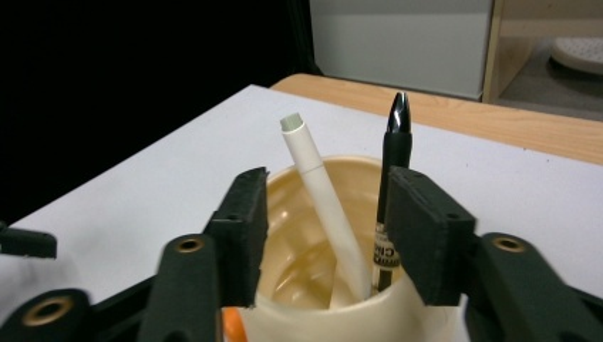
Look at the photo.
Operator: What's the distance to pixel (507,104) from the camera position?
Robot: In this image, the depth of pixel (507,104) is roughly 141.2 centimetres.
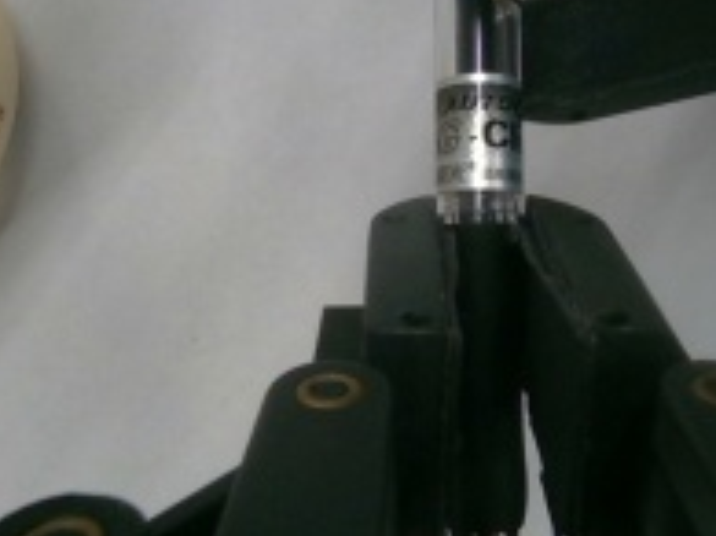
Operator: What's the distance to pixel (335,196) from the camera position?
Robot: In this image, the depth of pixel (335,196) is roughly 19.7 centimetres.
